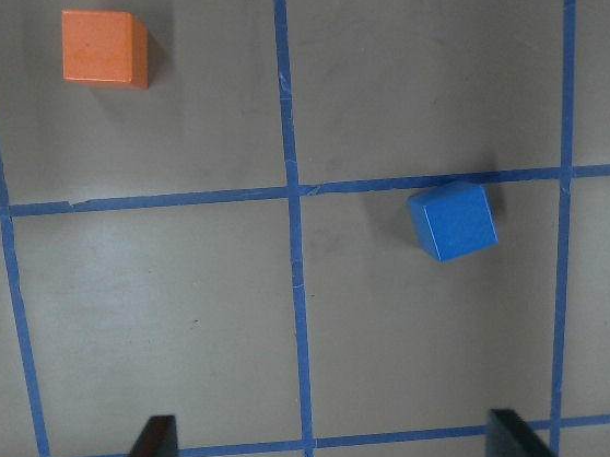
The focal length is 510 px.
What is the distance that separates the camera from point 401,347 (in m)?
0.465

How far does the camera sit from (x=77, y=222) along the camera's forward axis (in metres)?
0.429

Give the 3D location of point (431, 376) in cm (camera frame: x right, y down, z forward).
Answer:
(11.7, 13.7, 47.2)

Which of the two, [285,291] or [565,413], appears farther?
[565,413]

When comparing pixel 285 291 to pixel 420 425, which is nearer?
pixel 285 291

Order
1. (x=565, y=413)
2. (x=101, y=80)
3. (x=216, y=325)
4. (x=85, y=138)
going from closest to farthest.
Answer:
1. (x=101, y=80)
2. (x=85, y=138)
3. (x=216, y=325)
4. (x=565, y=413)

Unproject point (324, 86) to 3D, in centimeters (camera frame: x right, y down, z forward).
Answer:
(1.6, -11.7, 42.4)

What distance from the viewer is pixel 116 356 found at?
0.450 metres

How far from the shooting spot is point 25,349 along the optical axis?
17.46 inches

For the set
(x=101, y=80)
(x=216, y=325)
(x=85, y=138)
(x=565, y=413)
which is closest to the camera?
(x=101, y=80)

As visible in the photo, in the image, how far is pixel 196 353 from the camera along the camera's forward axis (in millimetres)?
454

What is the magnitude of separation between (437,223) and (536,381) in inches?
7.97

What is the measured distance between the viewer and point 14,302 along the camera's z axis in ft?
1.431

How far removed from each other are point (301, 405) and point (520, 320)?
0.708 ft

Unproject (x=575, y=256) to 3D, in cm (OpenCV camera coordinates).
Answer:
(24.2, 2.5, 46.1)

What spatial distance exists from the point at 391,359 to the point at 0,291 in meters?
0.352

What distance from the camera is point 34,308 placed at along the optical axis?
17.25 inches

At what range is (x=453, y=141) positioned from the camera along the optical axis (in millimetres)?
438

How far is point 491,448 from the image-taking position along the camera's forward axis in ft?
0.463

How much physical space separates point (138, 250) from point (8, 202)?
11.5cm

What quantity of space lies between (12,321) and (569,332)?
1.648ft

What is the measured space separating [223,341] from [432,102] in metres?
0.276

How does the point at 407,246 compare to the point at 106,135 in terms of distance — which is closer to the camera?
the point at 106,135
